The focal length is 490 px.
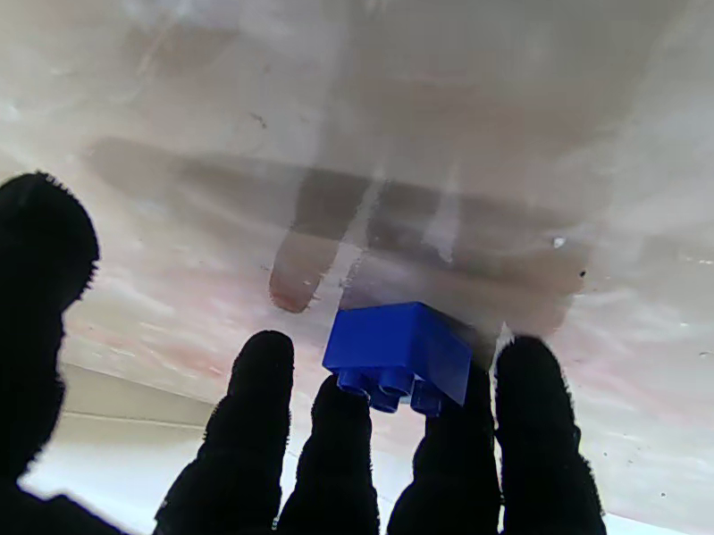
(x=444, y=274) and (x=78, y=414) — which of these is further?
(x=78, y=414)

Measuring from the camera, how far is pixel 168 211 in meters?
0.13

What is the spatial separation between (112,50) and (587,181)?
89mm

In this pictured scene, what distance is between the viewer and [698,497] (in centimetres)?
25.8

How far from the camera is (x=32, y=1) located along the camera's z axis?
0.08 metres

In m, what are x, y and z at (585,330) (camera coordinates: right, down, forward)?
(0.060, 0.017, 0.138)

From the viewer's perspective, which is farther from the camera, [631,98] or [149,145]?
[149,145]

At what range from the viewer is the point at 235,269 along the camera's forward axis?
0.15 m

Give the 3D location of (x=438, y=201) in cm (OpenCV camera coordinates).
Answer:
(1.6, -1.4, 10.4)

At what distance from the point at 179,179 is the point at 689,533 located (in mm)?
386

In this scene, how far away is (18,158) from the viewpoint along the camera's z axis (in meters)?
0.12

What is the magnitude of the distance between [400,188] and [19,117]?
0.303ft

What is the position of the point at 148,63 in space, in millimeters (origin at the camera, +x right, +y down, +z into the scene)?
(-39, -38, 87)

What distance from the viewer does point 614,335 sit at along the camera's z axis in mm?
136

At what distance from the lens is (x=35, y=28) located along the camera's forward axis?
84 millimetres

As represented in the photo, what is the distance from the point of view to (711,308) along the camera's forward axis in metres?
0.12

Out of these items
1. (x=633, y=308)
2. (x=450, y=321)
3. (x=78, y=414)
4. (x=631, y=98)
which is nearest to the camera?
(x=631, y=98)

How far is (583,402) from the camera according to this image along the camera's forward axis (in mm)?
181

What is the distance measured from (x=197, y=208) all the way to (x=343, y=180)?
0.148 ft

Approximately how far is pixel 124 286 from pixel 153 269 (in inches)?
1.22

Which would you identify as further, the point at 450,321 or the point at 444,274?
the point at 450,321

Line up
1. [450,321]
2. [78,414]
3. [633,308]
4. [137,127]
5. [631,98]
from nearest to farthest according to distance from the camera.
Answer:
[631,98]
[137,127]
[633,308]
[450,321]
[78,414]

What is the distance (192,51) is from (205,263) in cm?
8.3
